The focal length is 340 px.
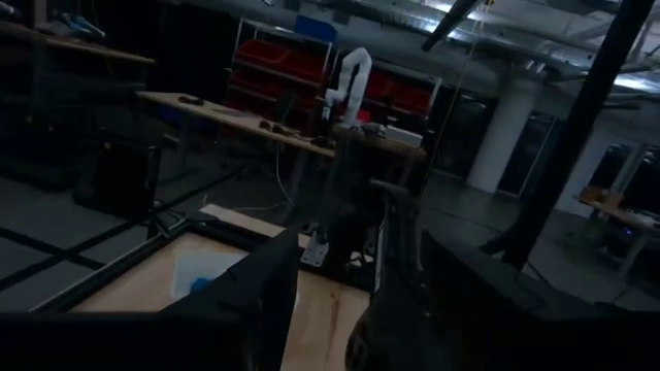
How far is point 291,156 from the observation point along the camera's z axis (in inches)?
131.97

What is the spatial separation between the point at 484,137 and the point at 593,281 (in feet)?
7.784

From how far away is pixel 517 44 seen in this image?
4433mm

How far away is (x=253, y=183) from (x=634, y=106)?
5216mm

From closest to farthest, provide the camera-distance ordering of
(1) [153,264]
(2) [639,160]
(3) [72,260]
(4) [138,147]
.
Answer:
(1) [153,264], (3) [72,260], (4) [138,147], (2) [639,160]

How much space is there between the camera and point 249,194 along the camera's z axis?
3.241 m

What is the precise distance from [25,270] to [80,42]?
2.354 meters

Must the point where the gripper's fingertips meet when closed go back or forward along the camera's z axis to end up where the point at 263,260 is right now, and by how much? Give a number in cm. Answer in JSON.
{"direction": "back", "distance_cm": 2.9}

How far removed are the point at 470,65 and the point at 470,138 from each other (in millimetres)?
1069

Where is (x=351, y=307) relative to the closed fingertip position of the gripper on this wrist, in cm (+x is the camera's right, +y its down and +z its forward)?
(2.9, 22.8, 58.5)

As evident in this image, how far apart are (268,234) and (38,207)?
7.099 feet

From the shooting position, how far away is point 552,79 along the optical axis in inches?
187.38

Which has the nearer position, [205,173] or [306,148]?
[306,148]

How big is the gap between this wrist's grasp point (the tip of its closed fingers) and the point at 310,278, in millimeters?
670

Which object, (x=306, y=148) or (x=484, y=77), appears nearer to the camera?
(x=306, y=148)

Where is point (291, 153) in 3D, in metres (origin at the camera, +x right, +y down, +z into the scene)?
(-0.409, -0.357, 3.341)

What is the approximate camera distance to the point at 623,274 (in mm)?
4126

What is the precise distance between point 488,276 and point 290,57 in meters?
4.081

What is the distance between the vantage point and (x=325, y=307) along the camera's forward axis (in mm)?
670

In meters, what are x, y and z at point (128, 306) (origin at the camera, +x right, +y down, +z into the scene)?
(-0.325, 0.188, 0.527)

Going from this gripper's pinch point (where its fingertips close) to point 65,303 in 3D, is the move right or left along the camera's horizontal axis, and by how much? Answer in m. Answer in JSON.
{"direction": "left", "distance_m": 0.401}

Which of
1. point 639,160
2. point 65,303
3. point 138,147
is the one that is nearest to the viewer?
point 65,303

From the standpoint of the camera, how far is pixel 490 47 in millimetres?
4663

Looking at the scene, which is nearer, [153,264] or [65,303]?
[65,303]

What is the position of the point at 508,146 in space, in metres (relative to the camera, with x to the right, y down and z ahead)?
(2.707, -0.644, 5.092)

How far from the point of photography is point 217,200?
114.64 inches

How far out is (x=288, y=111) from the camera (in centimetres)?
348.9
